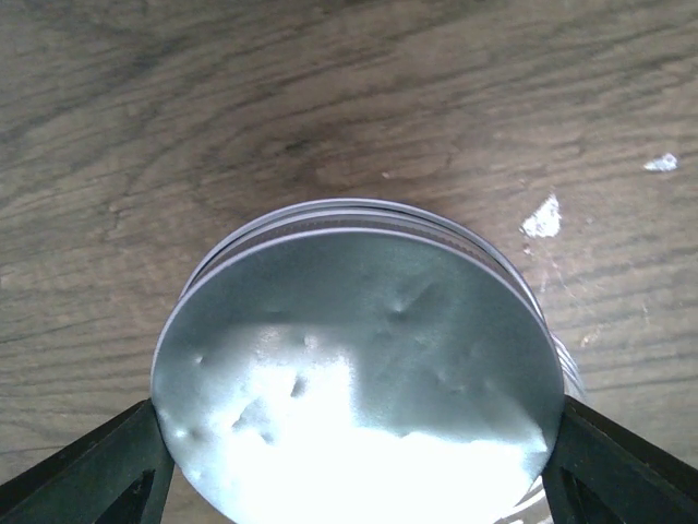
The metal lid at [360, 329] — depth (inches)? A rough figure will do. Relative to the camera, the metal lid at [360, 329] sits at a depth of 3 inches.
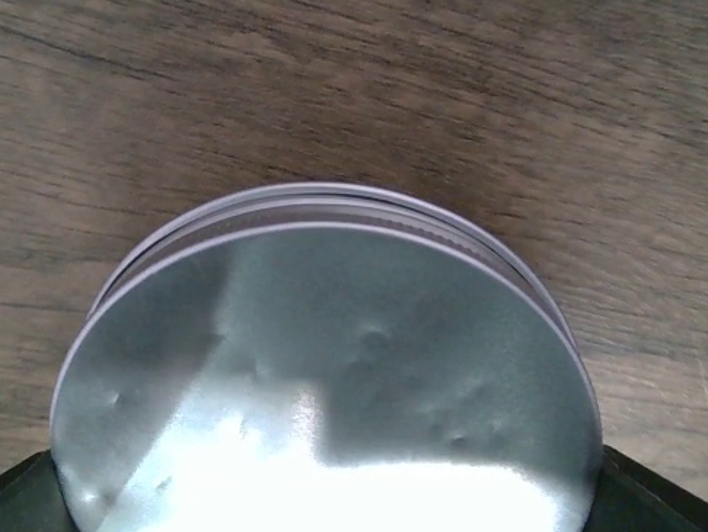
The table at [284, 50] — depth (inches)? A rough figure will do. Relative to the camera, the table at [284, 50] sits at a depth of 3 inches.
